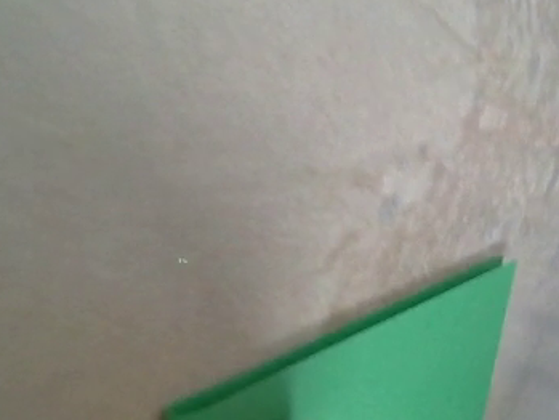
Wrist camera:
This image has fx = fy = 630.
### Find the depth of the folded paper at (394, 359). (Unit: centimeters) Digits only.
11.4

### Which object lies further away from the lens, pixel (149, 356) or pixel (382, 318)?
pixel (382, 318)

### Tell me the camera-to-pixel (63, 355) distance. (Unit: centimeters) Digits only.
6.4

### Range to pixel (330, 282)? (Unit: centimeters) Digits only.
9.6

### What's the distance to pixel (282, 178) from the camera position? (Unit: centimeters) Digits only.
8.3

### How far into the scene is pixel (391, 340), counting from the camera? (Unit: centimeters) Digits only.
11.2

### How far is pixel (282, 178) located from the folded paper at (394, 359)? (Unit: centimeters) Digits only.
4.9

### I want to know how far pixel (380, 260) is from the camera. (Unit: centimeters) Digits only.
10.6

